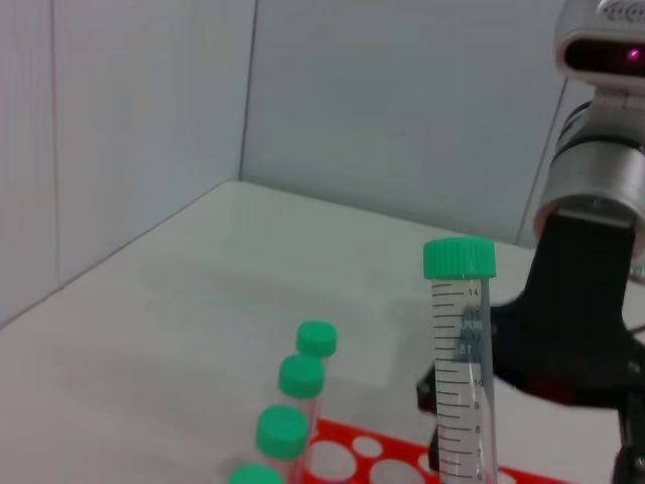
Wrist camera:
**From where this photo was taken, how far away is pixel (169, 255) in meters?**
roughly 0.611 m

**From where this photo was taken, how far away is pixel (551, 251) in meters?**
roughly 0.331 m

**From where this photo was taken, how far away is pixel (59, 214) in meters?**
roughly 0.501 m

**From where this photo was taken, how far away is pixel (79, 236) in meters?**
roughly 0.534 m

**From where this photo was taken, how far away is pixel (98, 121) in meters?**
roughly 0.518 m

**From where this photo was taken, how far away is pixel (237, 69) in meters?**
roughly 0.764 m

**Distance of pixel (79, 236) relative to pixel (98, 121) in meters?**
roughly 0.100 m

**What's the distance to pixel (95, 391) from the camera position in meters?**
roughly 0.417 m

